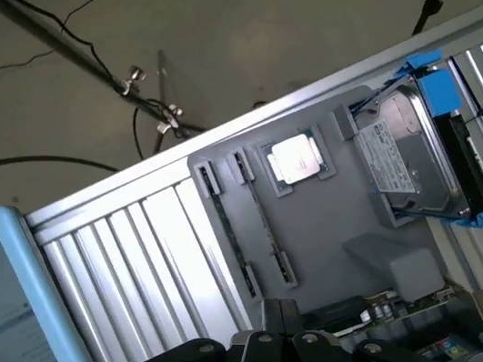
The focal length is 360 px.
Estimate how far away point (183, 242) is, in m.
0.38
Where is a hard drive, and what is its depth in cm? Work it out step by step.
Pixel: (421, 160)
Edge pixels: (390, 86), (447, 217)
Span in the image = sqrt((447 - 390)^2 + (217 - 86)^2) = 143 px
True span: about 10.0 cm
Depth = focal length * true span / span in the image = 360 * 10.0 / 143 = 25.2 cm
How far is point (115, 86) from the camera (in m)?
0.53
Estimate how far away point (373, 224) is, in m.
0.37
